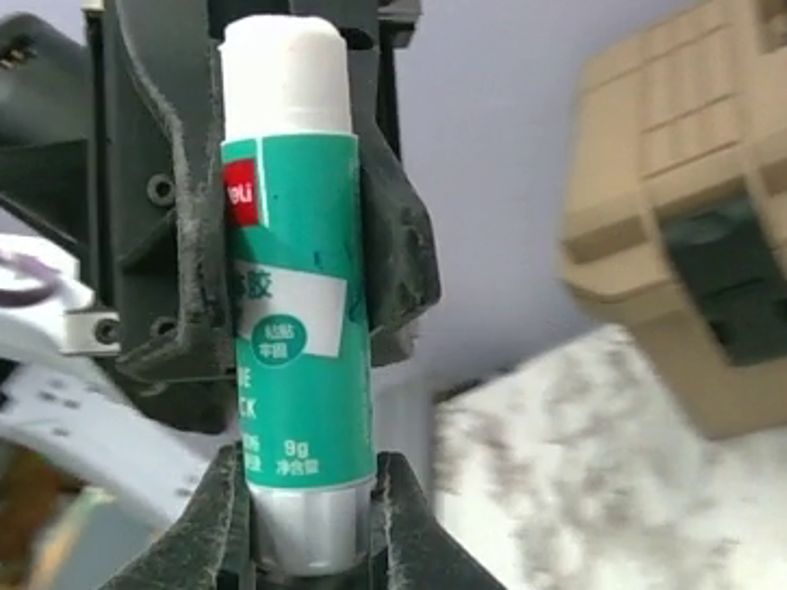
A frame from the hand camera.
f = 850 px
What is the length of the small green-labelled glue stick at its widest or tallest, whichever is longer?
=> 8 centimetres
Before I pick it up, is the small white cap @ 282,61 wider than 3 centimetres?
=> nope
